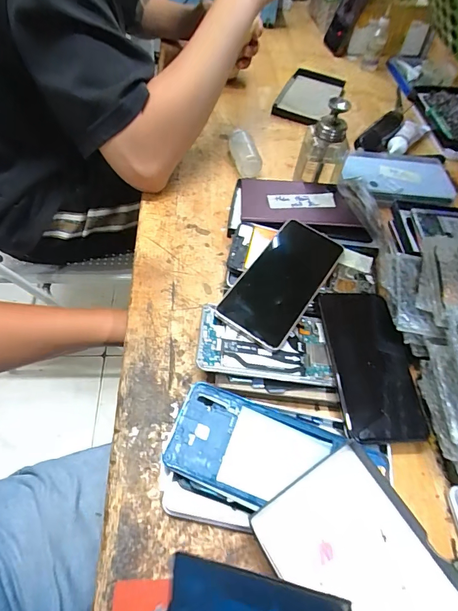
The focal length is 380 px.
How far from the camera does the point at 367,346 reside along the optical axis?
400mm

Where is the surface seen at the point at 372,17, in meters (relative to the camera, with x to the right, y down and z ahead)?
(0.262, -0.524, 0.689)

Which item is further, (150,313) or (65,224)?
(65,224)

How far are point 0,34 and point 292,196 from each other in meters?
0.38

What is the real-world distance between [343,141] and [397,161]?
128 mm

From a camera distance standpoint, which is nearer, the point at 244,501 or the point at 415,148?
the point at 244,501

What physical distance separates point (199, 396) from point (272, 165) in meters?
0.38

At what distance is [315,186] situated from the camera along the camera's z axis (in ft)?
1.58

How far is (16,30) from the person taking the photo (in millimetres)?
408

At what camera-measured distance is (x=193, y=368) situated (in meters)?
0.37

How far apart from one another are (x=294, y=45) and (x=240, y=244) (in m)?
0.55

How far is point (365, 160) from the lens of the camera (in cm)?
54.2

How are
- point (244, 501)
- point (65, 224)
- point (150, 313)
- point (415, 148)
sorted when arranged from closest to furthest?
point (244, 501)
point (150, 313)
point (415, 148)
point (65, 224)

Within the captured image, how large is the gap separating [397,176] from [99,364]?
0.93 metres

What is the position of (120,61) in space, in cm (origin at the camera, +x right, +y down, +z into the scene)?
(-12.5, -28.0, 43.4)

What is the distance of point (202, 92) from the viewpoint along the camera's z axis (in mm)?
439

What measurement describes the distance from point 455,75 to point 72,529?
88.5cm

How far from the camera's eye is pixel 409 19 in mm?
698

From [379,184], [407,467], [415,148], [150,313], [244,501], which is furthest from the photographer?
[415,148]

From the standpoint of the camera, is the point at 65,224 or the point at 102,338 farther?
the point at 65,224

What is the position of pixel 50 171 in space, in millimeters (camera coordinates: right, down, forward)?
(-284, -212, 601)

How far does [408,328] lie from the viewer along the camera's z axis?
354mm

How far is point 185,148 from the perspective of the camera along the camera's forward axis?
1.582 feet
